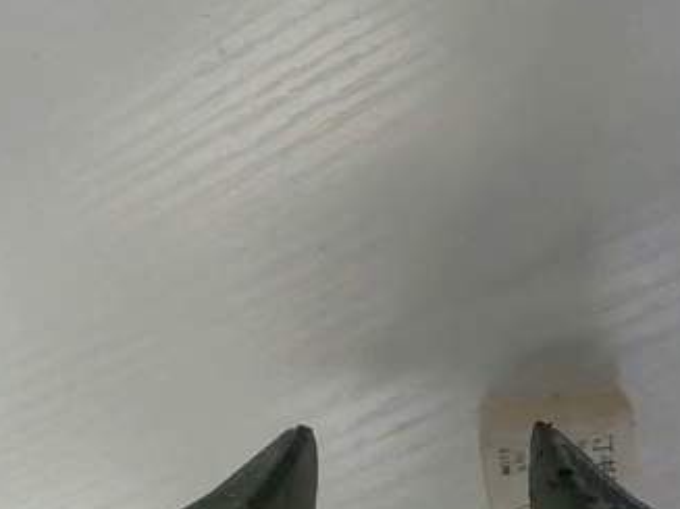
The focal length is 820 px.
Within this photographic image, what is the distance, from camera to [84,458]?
189mm

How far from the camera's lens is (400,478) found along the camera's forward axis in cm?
17.8

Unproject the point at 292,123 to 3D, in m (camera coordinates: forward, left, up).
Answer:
(0.162, 0.009, 0.025)

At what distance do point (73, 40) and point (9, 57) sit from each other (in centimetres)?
1.4

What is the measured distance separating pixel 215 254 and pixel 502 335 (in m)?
0.06

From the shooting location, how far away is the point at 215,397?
180 mm

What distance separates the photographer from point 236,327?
6.88 inches

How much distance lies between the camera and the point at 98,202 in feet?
0.57

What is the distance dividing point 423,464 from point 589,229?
0.06 meters

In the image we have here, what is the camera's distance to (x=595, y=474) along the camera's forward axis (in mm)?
112

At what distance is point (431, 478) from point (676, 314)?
64mm

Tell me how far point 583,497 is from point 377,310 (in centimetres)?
7.4

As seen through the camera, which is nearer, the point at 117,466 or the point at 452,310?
the point at 452,310

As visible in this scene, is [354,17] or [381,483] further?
[381,483]

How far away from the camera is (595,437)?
0.497 ft

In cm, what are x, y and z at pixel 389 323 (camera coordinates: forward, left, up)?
(16.9, -1.1, -1.4)

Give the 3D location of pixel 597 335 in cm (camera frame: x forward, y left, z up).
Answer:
(16.2, -5.3, -1.6)

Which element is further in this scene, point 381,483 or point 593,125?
point 381,483

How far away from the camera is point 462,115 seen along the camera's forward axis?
0.512 ft

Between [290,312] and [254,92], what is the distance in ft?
0.14

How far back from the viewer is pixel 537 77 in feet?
0.50
